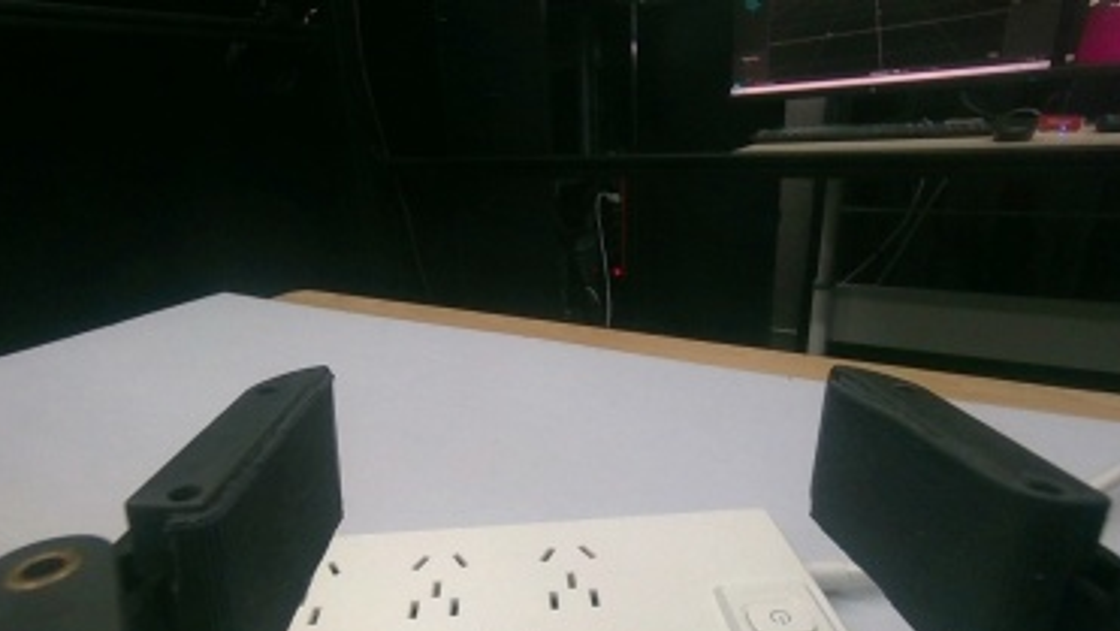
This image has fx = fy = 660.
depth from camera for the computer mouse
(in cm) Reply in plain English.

Somewhere near 109.1 centimetres.

